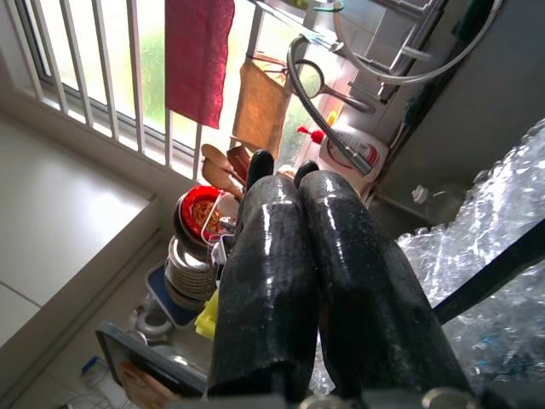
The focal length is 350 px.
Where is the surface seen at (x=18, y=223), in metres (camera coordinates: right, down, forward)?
(-0.728, 0.078, 0.943)

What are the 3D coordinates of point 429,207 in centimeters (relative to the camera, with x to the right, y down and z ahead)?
(26.7, 1.8, 56.7)

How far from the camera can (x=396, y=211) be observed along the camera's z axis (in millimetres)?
657

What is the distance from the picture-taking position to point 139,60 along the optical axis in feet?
2.844

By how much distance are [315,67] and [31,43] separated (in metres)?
0.928

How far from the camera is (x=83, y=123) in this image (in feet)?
3.475

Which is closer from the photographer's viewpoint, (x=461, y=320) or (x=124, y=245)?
(x=461, y=320)

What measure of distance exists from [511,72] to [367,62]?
0.204 m

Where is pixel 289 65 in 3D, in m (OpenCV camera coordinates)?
(0.028, -0.211, 0.536)

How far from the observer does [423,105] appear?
540 millimetres

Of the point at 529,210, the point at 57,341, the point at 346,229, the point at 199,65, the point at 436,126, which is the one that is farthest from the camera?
the point at 57,341

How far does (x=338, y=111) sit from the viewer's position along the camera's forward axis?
701mm

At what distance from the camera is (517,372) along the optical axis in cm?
10.2

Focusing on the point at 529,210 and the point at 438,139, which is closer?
the point at 529,210

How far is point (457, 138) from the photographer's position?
53.5 centimetres

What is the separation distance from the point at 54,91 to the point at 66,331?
77.1cm

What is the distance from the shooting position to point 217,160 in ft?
2.760

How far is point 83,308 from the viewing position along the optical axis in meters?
1.034

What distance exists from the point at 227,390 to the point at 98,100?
3.875 feet

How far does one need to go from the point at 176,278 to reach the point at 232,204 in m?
0.345

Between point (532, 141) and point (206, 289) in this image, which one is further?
point (206, 289)

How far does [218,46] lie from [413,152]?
452 millimetres

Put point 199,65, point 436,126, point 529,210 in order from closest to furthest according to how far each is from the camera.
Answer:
1. point 529,210
2. point 436,126
3. point 199,65
